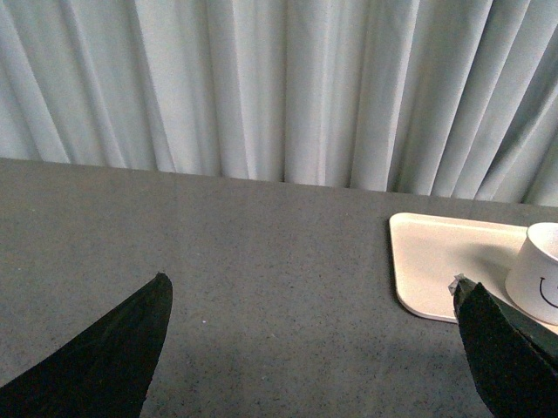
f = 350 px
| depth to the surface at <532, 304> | 0.39 m. |
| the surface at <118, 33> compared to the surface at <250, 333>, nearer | The surface at <250, 333>. |
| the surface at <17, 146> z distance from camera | 0.77 m. |
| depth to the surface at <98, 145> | 0.74 m. |
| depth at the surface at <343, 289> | 0.44 m. |
